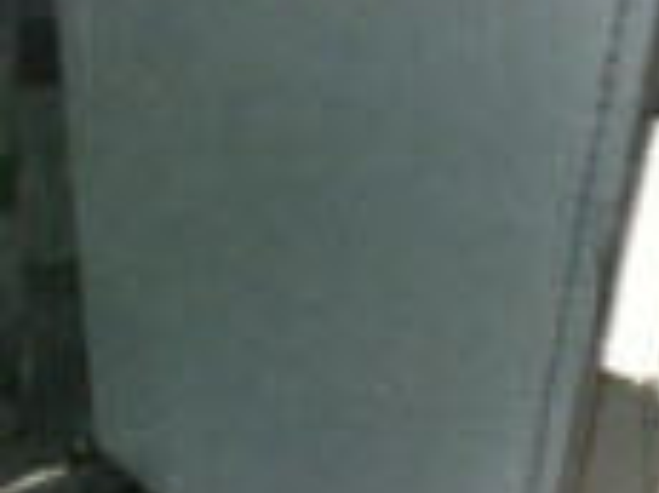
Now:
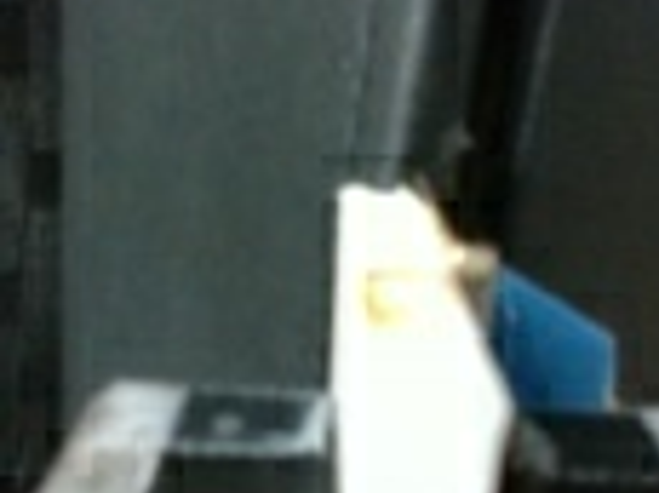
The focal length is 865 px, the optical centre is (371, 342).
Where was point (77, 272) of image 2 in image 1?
[95, 260]
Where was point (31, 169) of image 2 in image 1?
out of view
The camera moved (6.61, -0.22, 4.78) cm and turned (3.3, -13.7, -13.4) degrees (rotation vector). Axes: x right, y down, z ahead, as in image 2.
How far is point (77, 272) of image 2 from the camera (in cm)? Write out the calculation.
In image 1: (95, 260)
Lens distortion: small
Corrected for the turn = (95, 260) rotated by (-3.3, 13.7, 13.4) degrees = (329, 277)
Shift in x = 329 - 77 = 252 px
Pixels from centre = 329 - 371 = -42 px
Depth = (focal length · move right - pixels from centre · move ahead) / shift = (865 · 6.61 - (-42) · 4.78) / 252 = (5717.65 - (-200.76)) / 252 = 5918.41 / 252 = 23.5 cm
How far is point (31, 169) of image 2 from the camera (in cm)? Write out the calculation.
In image 1: out of view, so can't triangulate
Depth by eye ≈ 36.5 cm
